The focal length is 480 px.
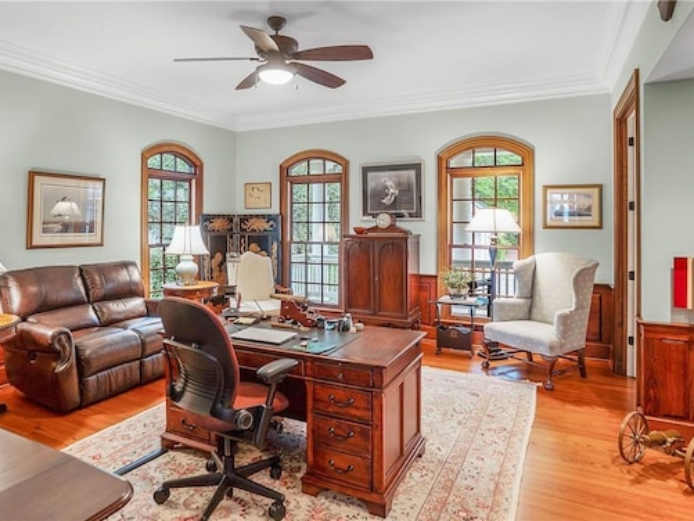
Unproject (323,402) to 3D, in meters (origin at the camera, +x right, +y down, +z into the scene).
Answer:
(-0.13, 0.73, 2.46)

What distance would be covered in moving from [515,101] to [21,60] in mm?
4932

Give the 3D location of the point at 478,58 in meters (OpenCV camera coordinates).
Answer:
(1.21, -1.86, 4.51)

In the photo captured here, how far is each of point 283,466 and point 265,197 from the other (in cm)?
458

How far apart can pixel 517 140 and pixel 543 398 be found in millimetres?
2833

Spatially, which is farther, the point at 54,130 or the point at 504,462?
the point at 54,130

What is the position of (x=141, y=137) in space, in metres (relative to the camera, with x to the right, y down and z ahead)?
(-2.39, -1.42, 5.39)

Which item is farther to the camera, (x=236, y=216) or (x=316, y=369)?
(x=236, y=216)

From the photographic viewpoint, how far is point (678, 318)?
3.25 m

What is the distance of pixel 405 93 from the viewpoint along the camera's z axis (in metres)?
5.65

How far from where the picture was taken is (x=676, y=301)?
10.5 ft

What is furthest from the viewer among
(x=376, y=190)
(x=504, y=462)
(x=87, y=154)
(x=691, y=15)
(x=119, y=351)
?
(x=376, y=190)

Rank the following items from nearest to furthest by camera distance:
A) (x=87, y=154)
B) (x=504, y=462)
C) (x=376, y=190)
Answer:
(x=504, y=462) → (x=87, y=154) → (x=376, y=190)

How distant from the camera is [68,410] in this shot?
3.50 meters

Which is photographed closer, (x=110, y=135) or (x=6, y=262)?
(x=6, y=262)

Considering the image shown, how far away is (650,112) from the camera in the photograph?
3308 millimetres

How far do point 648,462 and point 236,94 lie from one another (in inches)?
204

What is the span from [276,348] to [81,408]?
6.89 ft

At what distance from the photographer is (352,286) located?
5650mm

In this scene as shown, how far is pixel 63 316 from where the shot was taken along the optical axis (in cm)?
400

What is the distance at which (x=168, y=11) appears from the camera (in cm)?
338

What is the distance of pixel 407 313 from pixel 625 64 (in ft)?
9.94

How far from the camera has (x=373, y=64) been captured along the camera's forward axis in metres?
4.63
